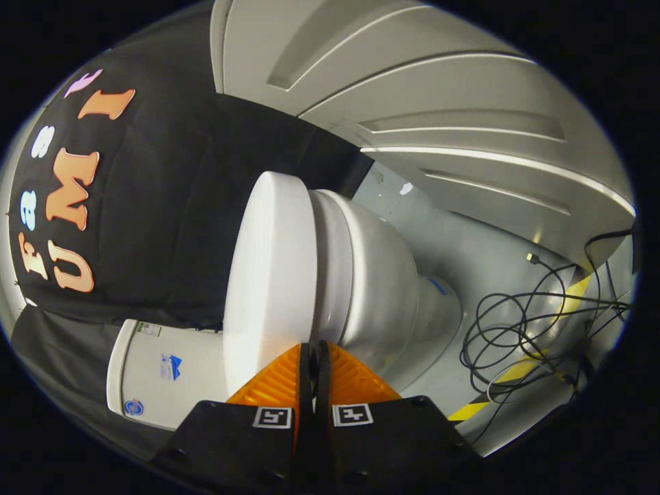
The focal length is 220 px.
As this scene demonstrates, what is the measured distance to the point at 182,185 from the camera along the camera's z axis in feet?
2.527

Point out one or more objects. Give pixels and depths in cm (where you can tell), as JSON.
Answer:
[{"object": "white panelled wall", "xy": [451, 90]}, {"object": "white tank", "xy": [169, 372]}, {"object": "grey floor", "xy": [471, 240], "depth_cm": 33.4}]

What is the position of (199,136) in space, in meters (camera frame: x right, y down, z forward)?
(-0.521, -0.531, 0.678)

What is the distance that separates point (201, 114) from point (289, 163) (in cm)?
48.7

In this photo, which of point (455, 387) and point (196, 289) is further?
point (196, 289)

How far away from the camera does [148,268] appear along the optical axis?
903 mm

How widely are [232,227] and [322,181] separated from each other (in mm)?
521

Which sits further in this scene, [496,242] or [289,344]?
[496,242]

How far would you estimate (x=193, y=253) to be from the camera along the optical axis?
39.28 inches

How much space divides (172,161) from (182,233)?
0.408 metres

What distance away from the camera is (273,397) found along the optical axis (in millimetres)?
74

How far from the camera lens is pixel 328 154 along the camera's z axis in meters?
0.977

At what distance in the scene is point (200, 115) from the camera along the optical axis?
62.0 centimetres

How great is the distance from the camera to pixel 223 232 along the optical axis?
3.309 ft

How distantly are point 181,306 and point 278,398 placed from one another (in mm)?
1491

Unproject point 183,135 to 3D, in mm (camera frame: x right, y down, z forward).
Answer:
(-587, -539, 638)

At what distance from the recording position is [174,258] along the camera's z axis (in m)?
0.954
